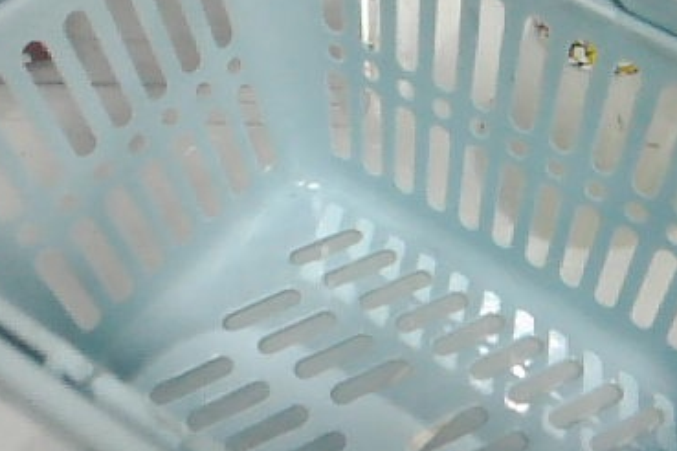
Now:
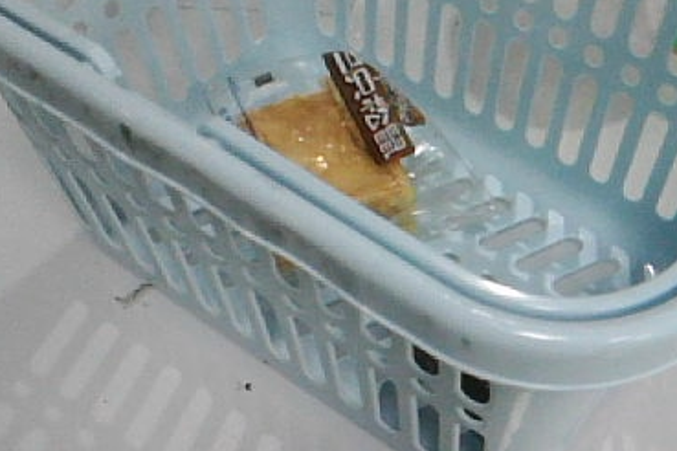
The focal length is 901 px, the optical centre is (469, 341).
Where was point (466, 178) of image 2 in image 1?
[495, 314]
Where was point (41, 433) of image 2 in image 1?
out of view
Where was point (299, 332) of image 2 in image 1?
out of view
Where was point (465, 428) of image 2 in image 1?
out of view
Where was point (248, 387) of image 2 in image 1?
out of view
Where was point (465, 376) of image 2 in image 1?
out of view
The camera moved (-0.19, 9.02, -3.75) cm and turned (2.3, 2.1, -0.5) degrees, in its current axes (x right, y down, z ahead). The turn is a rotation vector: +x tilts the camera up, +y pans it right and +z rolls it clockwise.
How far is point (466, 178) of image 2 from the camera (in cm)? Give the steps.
Match in image 1: (495, 314)
Lens distortion: small
Corrected for the turn = (495, 314) rotated by (-2.3, -2.1, 0.5) degrees = (462, 350)
Disparity in y = 350 - 178 = 172 px
Pixels from centre = 350 - 341 = 9 px
Depth = (focal length * move down - pixels from centre * move ahead) / disparity = (901 * 9.02 - 9 * (-3.75)) / 172 = (8127.02 - (-33.75)) / 172 = 8160.77 / 172 = 47.4 cm
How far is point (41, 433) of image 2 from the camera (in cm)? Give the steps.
Match in image 1: out of view, so can't triangulate
Depth by eye ≈ 38.9 cm
